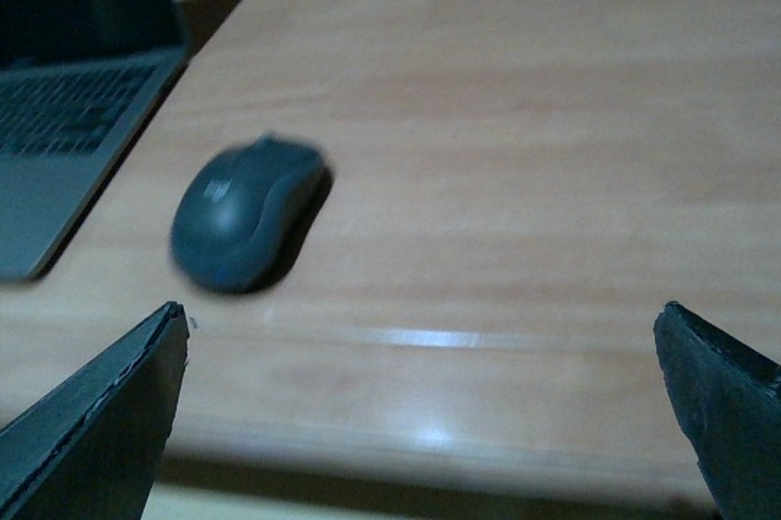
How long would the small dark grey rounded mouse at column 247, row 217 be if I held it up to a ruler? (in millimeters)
86 mm
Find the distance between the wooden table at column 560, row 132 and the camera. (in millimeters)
321 mm
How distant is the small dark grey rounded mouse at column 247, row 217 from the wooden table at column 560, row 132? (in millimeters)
179 mm
